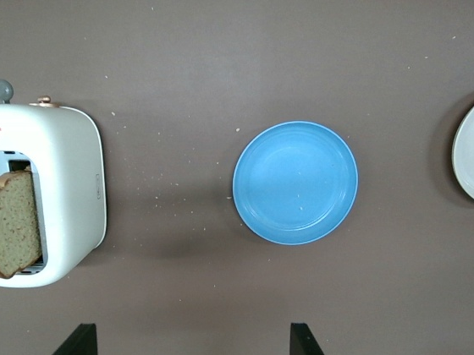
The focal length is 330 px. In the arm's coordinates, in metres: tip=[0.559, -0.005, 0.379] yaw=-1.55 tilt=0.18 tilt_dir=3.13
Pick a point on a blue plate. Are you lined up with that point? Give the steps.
Blue plate: pixel (295, 173)
Going straight down, the gripper lands at: (209, 181)
Gap right in the picture ≈ 0.140 m
Gap up in the picture ≈ 0.011 m
Picture right, in the arm's axes = (cos(yaw), sin(yaw)) = (cos(-1.55), sin(-1.55)) = (0.021, -1.000)
Picture up, in the arm's axes = (-sin(yaw), cos(yaw)) = (1.000, 0.021)
Move = gap right * picture right + gap up * picture up = 0.140 * (0.021, -1.000) + 0.011 * (1.000, 0.021) = (0.014, -0.140) m
New position = tip + move = (0.559, -0.005) + (0.014, -0.140) = (0.573, -0.145) m
Length of the move = sqrt(0.014^2 + (-0.140)^2) = 0.141 m
Lined up (within 0.02 m)? 0.141 >= 0.02, so no
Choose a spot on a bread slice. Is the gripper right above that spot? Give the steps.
Bread slice: pixel (2, 219)
Going straight down, the gripper lands at: (209, 181)
Gap right in the picture ≈ -0.211 m
Gap up in the picture ≈ 0.005 m, ignoring height (the point only appears below the landing spot because of the viewpoint)
Picture right, in the arm's axes = (cos(yaw), sin(yaw)) = (cos(-1.55), sin(-1.55)) = (0.021, -1.000)
Picture up, in the arm's axes = (-sin(yaw), cos(yaw)) = (1.000, 0.021)
Move = gap right * picture right + gap up * picture up = -0.211 * (0.021, -1.000) + 0.005 * (1.000, 0.021) = (0.001, 0.211) m
New position = tip + move = (0.559, -0.005) + (0.001, 0.211) = (0.560, 0.206) m
Length of the move = sqrt(0.001^2 + 0.211^2) = 0.211 m
Lined up (within 0.02 m)? 0.211 >= 0.02, so no
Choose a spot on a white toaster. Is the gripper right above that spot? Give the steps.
White toaster: pixel (52, 139)
Going straight down, the gripper lands at: (209, 181)
Gap right in the picture ≈ -0.176 m
Gap up in the picture ≈ 0.083 m
Picture right, in the arm's axes = (cos(yaw), sin(yaw)) = (cos(-1.55), sin(-1.55)) = (0.021, -1.000)
Picture up, in the arm's axes = (-sin(yaw), cos(yaw)) = (1.000, 0.021)
Move = gap right * picture right + gap up * picture up = -0.176 * (0.021, -1.000) + 0.083 * (1.000, 0.021) = (0.079, 0.178) m
New position = tip + move = (0.559, -0.005) + (0.079, 0.178) = (0.638, 0.173) m
Length of the move = sqrt(0.079^2 + 0.178^2) = 0.195 m
Lined up (within 0.02 m)? 0.195 >= 0.02, so no
